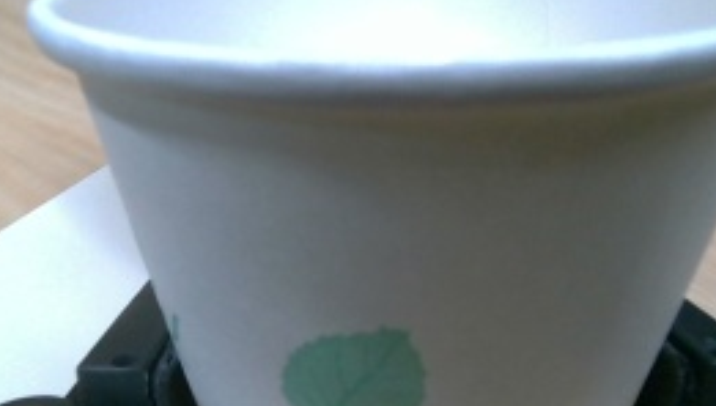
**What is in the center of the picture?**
It is a white paper cup with a green leaf printed on it.

**Is the cup at (423,264) in front of the spot at (12,300), as seen from the camera? Reply YES or NO.**
YES

**Measure the straight-line distance from the spot at (396,94) to the cup at (423,264). (in cm)**
1.4cm

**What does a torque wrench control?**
How tightly a fastener is turned

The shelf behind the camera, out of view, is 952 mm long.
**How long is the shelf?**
The shelf is 952 mm long.

**Tell me how far into the scene the spot at (536,6) sits, measured from the camera. (in cm)**
8.6cm

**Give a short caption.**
Close-up above a wooden surface

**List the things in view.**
Paper cup, black gripper parts, white sheet-like item, wooden surface

**The spot at (102,20) is how far from the camera in cm?**
6.5cm

